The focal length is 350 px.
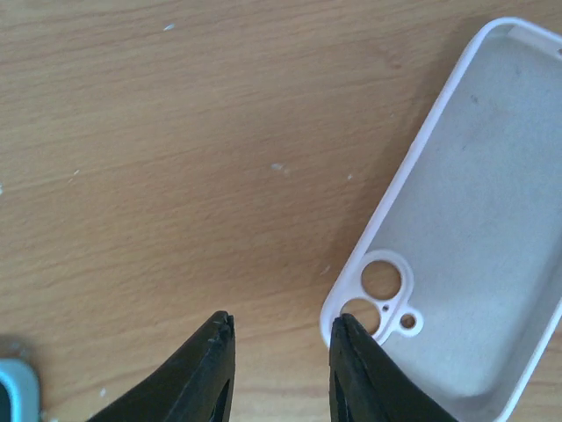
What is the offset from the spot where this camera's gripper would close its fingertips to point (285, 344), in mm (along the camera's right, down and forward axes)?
(1, 22, 45)

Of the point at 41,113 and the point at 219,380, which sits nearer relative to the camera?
the point at 219,380

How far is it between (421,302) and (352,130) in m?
0.077

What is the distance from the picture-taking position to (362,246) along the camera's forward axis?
5.57 inches

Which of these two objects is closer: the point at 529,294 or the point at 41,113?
the point at 529,294

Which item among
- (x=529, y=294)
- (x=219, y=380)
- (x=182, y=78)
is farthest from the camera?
(x=182, y=78)

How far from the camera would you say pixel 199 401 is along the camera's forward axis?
2.41 inches

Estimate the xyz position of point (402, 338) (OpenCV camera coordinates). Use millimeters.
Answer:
(49, 51, 136)

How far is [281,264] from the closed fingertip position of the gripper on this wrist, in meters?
0.050

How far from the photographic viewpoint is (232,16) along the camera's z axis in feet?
0.521

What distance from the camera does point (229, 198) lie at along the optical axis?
14.9cm

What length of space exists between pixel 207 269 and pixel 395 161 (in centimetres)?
9.2

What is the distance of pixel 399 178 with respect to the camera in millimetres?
143

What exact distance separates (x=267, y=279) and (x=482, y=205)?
0.306 feet

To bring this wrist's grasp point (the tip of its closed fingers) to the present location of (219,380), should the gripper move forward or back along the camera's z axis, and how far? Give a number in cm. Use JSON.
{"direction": "back", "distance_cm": 1.9}

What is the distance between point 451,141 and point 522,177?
32 millimetres

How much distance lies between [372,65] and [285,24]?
0.145ft

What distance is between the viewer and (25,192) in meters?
0.154

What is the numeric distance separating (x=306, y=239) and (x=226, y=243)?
0.111ft

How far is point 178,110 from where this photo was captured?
0.508ft

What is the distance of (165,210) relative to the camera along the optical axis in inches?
5.89

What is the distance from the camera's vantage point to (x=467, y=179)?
0.463 ft

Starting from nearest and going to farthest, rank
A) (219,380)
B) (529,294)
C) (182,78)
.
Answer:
1. (219,380)
2. (529,294)
3. (182,78)

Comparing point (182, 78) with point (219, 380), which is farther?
point (182, 78)

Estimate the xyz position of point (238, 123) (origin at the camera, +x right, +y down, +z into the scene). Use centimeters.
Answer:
(-1.9, -3.8, 15.3)

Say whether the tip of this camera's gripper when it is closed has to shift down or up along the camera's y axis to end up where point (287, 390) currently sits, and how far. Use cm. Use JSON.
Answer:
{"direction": "down", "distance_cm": 4.1}

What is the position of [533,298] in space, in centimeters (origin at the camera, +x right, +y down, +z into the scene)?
(10.0, 3.5, 13.4)
